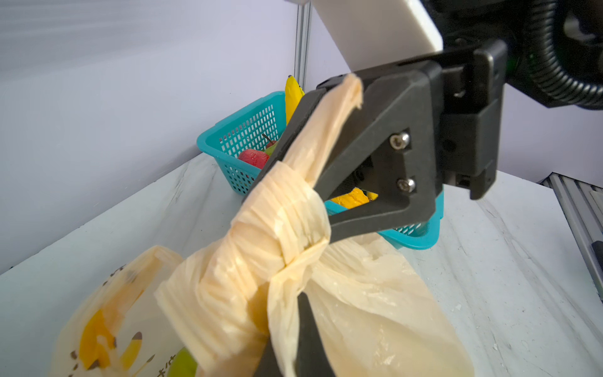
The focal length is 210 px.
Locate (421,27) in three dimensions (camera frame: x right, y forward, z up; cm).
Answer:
(5.6, 9.6, 6.7)

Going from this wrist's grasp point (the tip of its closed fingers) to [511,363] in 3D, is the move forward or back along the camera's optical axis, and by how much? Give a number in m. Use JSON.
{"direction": "forward", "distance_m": 0.151}

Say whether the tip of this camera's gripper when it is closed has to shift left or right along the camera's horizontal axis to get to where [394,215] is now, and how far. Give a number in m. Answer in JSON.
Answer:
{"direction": "right", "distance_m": 0.047}

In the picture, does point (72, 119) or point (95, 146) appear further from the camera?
point (95, 146)

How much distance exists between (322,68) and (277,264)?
0.716 metres

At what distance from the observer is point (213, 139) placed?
0.345 m

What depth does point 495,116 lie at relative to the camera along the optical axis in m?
0.088

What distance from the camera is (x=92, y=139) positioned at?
322 mm

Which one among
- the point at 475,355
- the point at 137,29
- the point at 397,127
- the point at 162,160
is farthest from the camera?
the point at 162,160

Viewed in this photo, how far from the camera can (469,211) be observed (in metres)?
0.412

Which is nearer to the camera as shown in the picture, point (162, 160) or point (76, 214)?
point (76, 214)

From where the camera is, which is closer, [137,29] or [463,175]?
[463,175]

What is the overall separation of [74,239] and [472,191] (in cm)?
46.7

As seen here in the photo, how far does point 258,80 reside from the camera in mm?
583

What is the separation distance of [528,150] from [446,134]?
0.659 meters

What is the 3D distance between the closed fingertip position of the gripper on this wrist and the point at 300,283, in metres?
0.019

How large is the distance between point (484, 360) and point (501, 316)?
70 millimetres

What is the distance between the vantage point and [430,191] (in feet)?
0.325

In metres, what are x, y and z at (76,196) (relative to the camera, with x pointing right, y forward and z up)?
(-0.341, 0.329, -0.016)

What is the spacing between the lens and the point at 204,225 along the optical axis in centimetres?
34.6

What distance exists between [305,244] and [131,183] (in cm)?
43.7

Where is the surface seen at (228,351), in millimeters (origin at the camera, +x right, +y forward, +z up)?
(-24, 75, -55)

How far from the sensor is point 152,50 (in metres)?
0.345

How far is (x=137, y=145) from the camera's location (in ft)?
1.242

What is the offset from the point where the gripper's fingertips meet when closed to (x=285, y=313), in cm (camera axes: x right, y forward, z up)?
(-0.3, -2.1, 1.0)

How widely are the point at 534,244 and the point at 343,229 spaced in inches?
19.01

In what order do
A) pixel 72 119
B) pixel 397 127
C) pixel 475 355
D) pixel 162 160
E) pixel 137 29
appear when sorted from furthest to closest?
pixel 162 160 > pixel 137 29 > pixel 72 119 > pixel 475 355 > pixel 397 127
